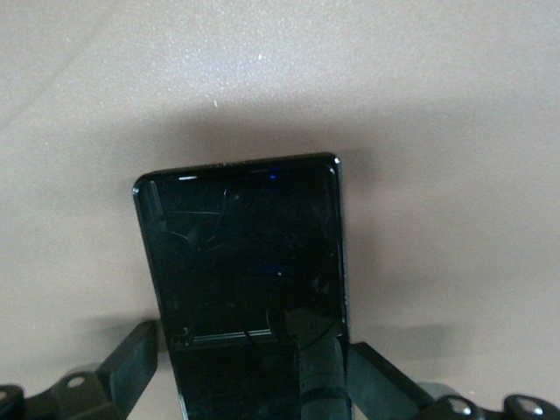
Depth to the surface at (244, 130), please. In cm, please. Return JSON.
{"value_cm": 11.5}
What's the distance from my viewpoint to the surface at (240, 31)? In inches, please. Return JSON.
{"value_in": 4.2}
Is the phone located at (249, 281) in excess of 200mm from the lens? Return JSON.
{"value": false}
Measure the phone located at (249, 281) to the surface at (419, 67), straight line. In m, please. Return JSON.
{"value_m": 0.092}
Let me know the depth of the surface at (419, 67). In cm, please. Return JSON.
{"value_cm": 10.9}
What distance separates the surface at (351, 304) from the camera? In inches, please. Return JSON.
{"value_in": 5.3}
